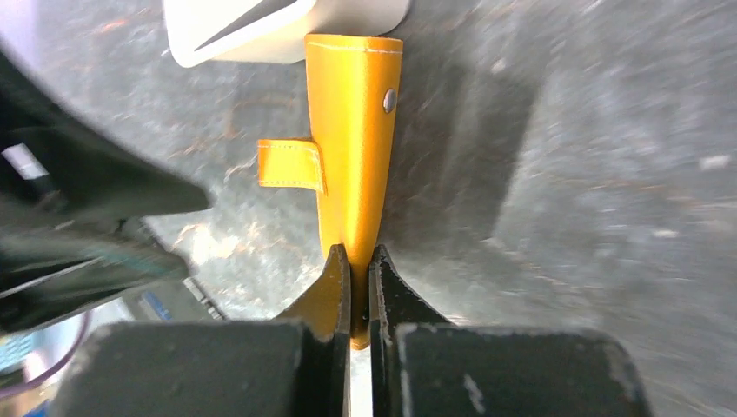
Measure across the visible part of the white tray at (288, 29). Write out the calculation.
Real span ≈ 10.0 cm
Opposite edges: (168, 33), (385, 33)
Span in the image = 385 - 168 = 217 px
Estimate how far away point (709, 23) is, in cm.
10.2
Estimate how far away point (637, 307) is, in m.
0.120
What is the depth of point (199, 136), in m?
0.277
